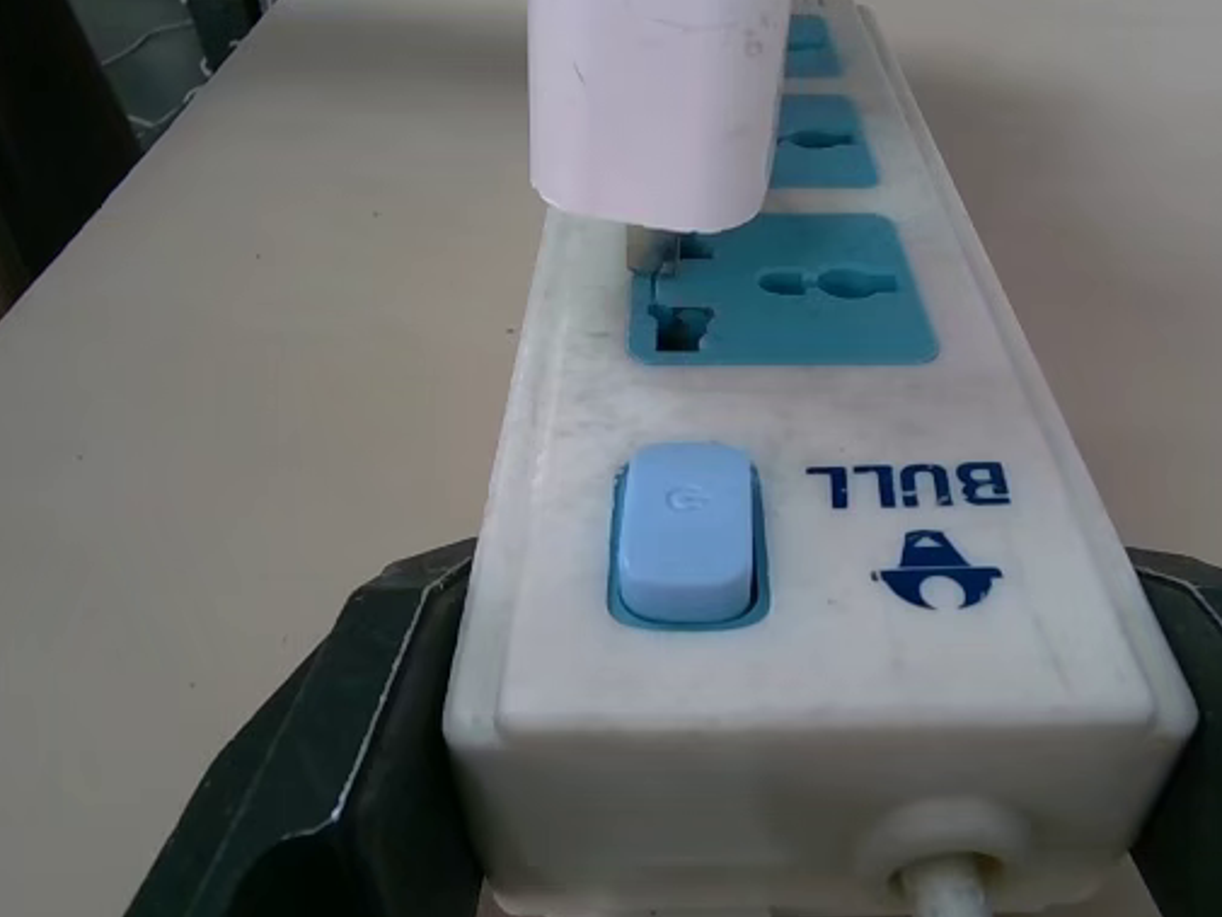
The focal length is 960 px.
The scene depth at the power strip at column 780, row 504 is 0.08 m.
The switch at column 686, row 533 is roughly 0.01 m across.
For the blue socket at column 790, row 291 versus the switch at column 686, row 533, closer to the camera is the switch.
